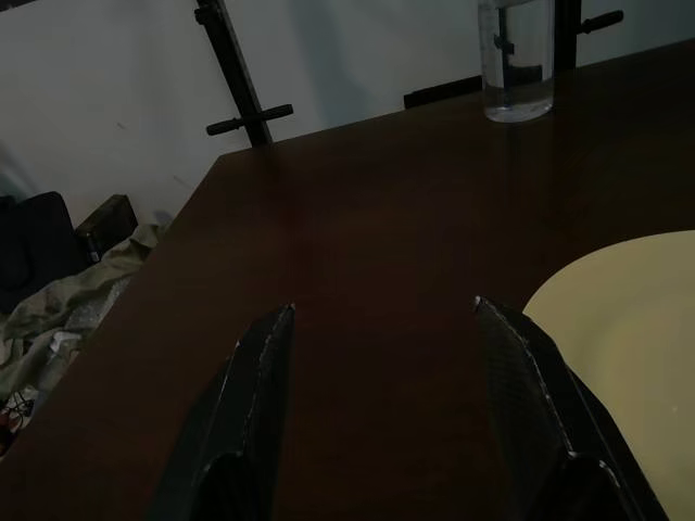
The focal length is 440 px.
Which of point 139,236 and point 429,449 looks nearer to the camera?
point 429,449

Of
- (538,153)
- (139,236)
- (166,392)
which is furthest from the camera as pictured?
(139,236)

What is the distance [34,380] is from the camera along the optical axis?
84.3 centimetres

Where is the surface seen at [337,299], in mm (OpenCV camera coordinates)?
(-10, 27, 315)

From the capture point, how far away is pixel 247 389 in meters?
0.077

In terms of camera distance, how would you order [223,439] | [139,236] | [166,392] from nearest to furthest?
1. [223,439]
2. [166,392]
3. [139,236]

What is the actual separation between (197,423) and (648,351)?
20.9 cm

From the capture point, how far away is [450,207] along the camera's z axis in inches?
14.81

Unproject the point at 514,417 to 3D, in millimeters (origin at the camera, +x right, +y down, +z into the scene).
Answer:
(31, 30, 85)

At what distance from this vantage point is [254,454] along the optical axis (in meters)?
0.071

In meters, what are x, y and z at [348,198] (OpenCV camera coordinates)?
(-0.003, -0.062, 0.444)

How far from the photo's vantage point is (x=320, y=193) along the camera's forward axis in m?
0.468

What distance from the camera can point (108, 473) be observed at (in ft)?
0.804

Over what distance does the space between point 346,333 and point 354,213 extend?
0.160m

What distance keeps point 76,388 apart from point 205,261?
147 mm

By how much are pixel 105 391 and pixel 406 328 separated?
21.0 centimetres

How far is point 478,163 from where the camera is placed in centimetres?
42.9

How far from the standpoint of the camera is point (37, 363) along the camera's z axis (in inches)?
32.82

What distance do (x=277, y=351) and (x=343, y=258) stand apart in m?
0.266

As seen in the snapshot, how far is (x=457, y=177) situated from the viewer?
16.41 inches

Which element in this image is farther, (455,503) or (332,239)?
(332,239)

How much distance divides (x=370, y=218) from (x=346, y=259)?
0.198ft

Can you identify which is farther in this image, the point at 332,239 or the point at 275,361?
the point at 332,239
